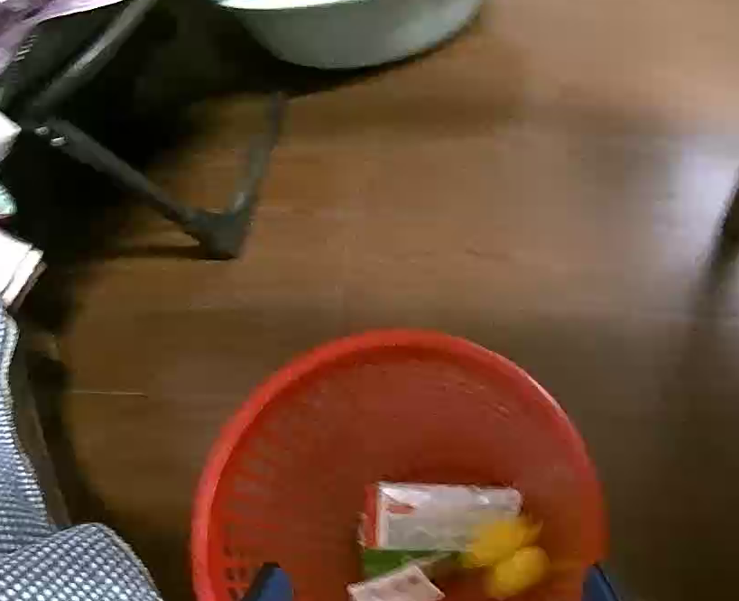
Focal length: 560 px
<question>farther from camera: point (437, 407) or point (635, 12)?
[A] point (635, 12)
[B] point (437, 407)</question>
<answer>[A]</answer>
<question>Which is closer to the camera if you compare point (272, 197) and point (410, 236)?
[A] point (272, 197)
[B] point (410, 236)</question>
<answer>[B]</answer>
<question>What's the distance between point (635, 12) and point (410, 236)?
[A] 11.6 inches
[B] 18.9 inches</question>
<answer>[B]</answer>
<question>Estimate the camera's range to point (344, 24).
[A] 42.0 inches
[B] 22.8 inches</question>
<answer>[B]</answer>
